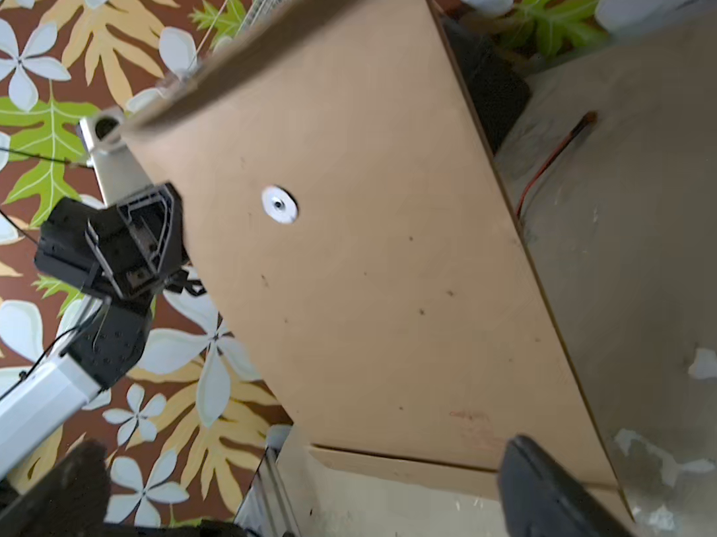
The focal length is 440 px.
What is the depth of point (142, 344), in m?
0.42
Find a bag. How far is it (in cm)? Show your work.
Pixel: (362, 281)
Edge pixels: (254, 26), (493, 495)
Apparent span = √((493 − 254)² + (495 − 26)²) = 526 px
Actual span ≈ 29.6 cm
Depth = focal length × actual span ÷ apparent span = 440 × 29.6 ÷ 526 = 24.8 cm
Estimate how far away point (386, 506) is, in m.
0.50
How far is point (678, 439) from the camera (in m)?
0.30
